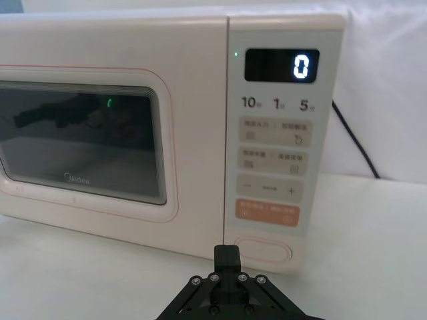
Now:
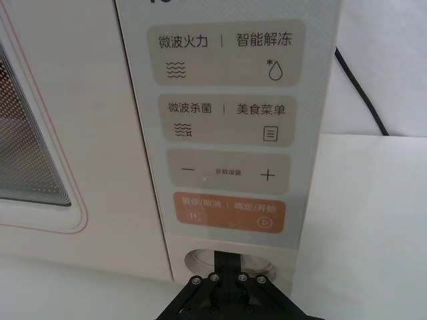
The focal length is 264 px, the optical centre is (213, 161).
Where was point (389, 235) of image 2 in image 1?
[371, 248]
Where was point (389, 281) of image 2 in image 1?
[367, 275]
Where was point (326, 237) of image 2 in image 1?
[326, 246]
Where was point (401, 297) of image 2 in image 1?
[374, 285]
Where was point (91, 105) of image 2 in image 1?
[200, 147]
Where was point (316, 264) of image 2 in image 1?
[317, 262]
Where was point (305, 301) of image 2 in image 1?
[309, 282]
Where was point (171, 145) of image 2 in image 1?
[240, 171]
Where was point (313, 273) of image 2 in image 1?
[315, 267]
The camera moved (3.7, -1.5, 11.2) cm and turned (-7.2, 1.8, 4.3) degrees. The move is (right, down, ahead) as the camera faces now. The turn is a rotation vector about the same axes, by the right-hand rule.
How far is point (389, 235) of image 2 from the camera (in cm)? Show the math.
Match in image 1: (371, 248)
Lens distortion: small
With the camera's turn undone = (371, 248) rotated by (7.2, -1.8, -4.3) degrees = (360, 200)
Disparity in y = 200 − 235 = -35 px
Pixels from centre = 200 − 161 = 39 px
Depth = (focal length × move down − pixels from centre × move ahead) / disparity = (264 × (-1.5) − 39 × 11.2) / (-35) = (-396 − 436.8) / (-35) = -832.8 / (-35) = 23.8 cm
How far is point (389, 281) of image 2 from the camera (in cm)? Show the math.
Match in image 1: (367, 275)
Lens distortion: small
With the camera's turn undone = (367, 275) rotated by (7.2, -1.8, -4.3) degrees = (356, 225)
Disparity in y = 225 − 281 = -56 px
Pixels from centre = 225 − 161 = 64 px
Depth = (focal length × move down − pixels from centre × move ahead) / disparity = (264 × (-1.5) − 64 × 11.2) / (-56) = (-396 − 716.8) / (-56) = -1112.8 / (-56) = 19.9 cm
